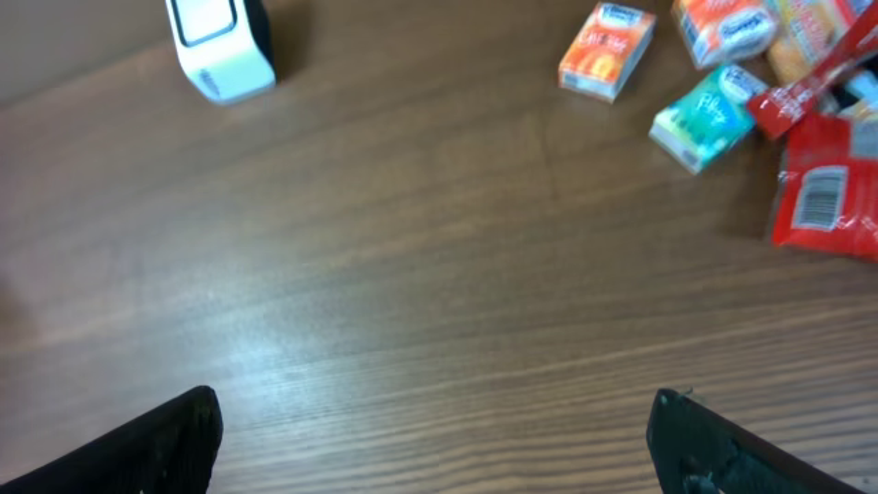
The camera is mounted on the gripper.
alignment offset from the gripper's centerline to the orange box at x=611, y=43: Right: 145 millimeters, up: 72 millimeters
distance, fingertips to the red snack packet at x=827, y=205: 315 millimeters
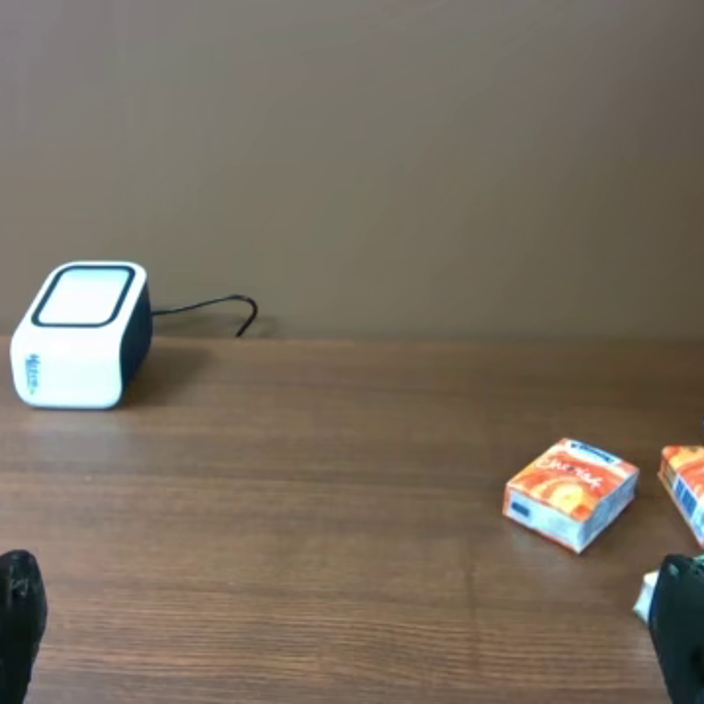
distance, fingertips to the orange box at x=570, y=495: 303 millimeters
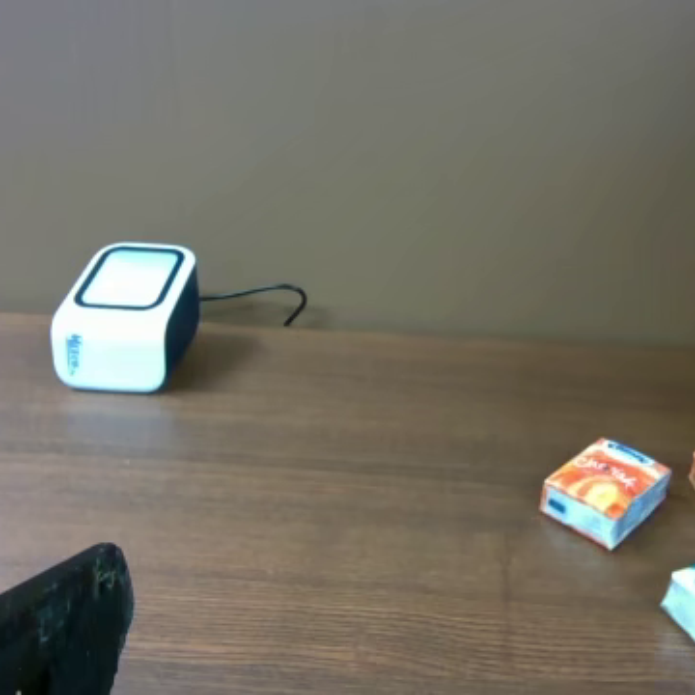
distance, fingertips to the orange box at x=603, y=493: 302 millimeters
